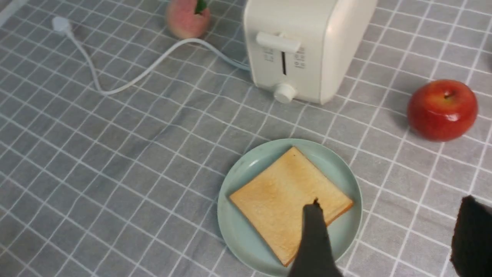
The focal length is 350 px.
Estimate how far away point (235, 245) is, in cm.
44.3
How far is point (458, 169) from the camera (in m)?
0.45
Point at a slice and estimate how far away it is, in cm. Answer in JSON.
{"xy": [270, 200], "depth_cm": 44.5}
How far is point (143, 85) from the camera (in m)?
0.62
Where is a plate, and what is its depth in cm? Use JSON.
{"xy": [246, 244], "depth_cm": 44.8}
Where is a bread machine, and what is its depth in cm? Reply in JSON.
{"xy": [303, 34], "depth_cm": 40.7}
